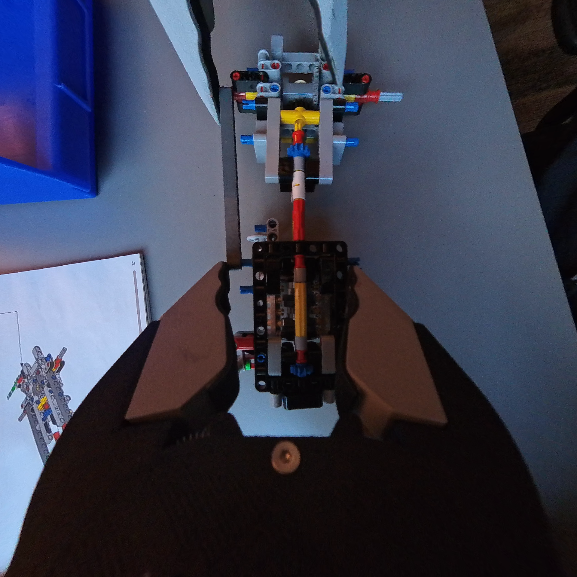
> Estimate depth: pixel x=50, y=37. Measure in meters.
Approximately 0.158 m.
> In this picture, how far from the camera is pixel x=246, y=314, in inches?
Approximately 7.7 in.
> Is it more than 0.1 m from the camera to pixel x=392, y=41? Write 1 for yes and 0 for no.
1
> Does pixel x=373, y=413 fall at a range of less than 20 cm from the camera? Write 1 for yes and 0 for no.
1
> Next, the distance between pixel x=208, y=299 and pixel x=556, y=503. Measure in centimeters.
Approximately 27.8 cm.
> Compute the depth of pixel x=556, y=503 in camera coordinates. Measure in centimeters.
Approximately 17.2 cm.
